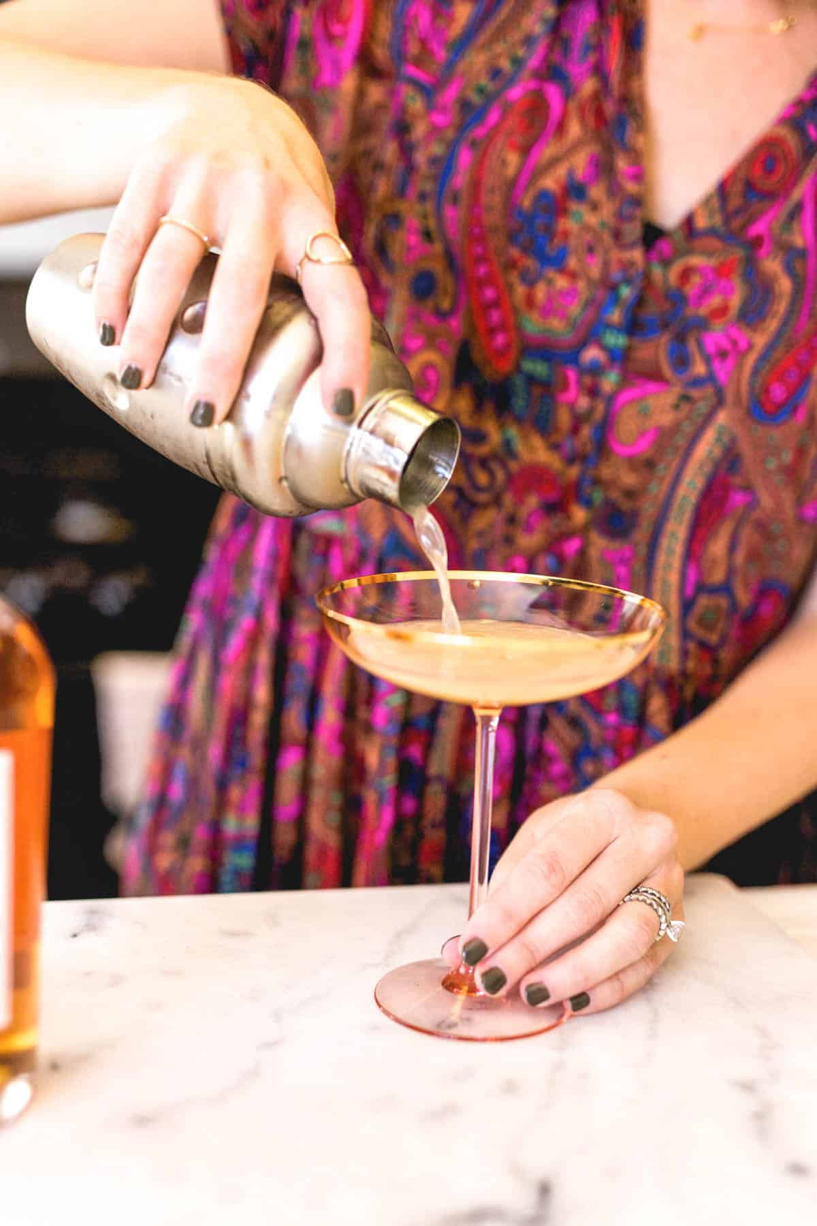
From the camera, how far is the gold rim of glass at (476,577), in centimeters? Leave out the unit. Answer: 68.7
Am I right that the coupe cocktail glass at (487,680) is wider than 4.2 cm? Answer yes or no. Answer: yes
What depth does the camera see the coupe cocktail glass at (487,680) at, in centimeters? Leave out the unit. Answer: 62.3
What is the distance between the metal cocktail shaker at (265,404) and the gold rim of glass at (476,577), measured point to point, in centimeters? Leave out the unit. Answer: 12.5
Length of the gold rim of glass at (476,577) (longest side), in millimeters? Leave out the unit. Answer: 123
